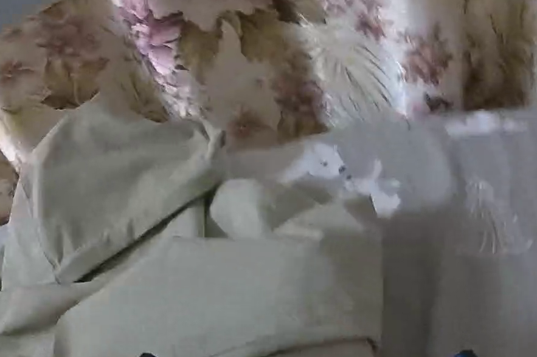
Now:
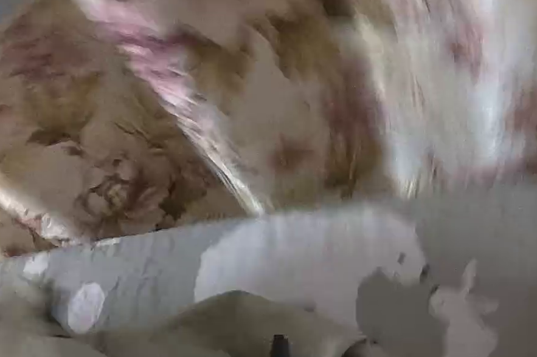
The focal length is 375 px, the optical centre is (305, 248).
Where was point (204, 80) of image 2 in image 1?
[187, 54]
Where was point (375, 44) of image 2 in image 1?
[314, 39]
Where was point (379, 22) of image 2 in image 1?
[315, 20]
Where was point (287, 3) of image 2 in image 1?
[251, 6]
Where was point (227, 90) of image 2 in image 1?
[203, 63]
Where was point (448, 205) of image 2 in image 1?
[364, 134]
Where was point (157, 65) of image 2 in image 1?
[155, 41]
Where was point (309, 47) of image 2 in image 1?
[265, 39]
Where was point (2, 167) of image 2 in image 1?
[17, 119]
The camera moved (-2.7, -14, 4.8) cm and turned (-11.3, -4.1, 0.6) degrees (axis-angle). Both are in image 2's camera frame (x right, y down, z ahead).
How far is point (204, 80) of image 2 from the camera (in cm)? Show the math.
Match in image 1: (187, 54)
Lens distortion: too large to triangulate
Depth by eye ≈ 25.2 cm
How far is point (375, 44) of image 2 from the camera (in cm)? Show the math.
Match in image 1: (314, 39)
Lens distortion: too large to triangulate
Depth by eye ≈ 26.9 cm
